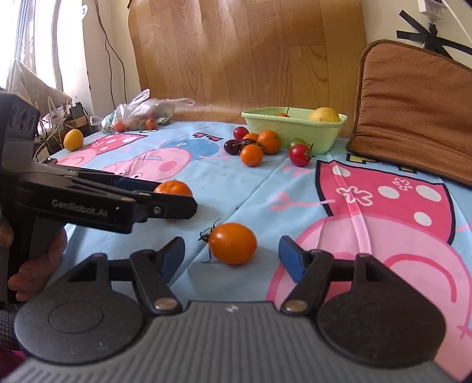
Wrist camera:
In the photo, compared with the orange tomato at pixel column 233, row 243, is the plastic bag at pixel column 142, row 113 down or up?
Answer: up
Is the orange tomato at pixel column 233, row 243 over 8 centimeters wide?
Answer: nope
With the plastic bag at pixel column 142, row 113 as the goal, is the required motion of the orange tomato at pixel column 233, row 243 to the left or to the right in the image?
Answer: left
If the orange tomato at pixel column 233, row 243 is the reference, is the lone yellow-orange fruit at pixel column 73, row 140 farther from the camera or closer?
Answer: farther
